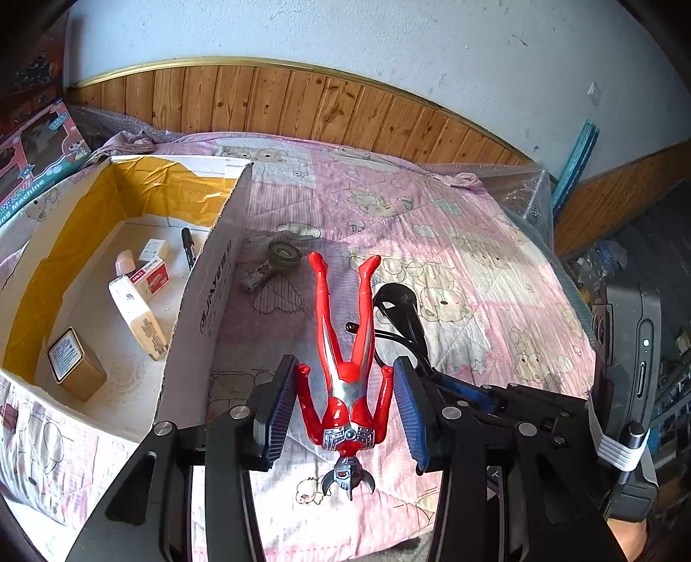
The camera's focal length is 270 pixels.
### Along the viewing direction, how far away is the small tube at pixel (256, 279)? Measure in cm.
About 31.1 cm

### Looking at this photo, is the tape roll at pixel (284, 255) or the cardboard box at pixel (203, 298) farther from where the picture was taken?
The tape roll

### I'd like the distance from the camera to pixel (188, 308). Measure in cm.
About 14.6 cm

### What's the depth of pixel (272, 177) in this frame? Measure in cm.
About 48.8 cm

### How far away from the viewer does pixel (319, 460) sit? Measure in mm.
About 207 mm

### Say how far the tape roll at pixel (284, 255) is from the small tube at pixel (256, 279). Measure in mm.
About 56 mm

